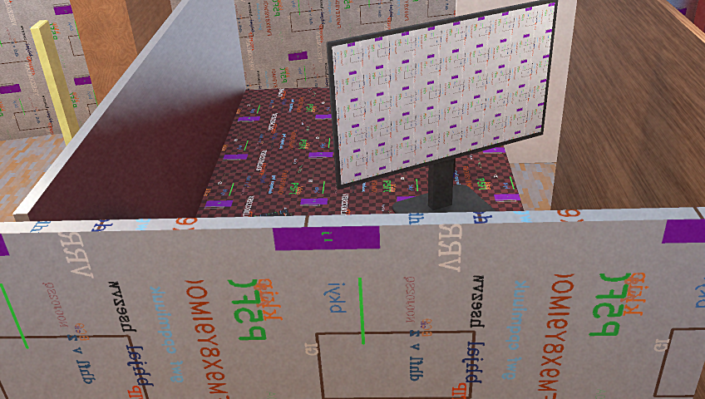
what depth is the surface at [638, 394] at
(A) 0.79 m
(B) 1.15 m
A
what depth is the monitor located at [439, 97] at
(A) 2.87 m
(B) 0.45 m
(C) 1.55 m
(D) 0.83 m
C
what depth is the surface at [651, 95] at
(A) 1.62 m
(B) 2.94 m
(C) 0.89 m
A
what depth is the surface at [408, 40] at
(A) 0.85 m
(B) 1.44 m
B
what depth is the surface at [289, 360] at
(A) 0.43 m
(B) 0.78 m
B
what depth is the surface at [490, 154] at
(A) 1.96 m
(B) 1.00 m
A
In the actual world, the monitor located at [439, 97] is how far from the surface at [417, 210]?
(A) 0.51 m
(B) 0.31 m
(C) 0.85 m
B
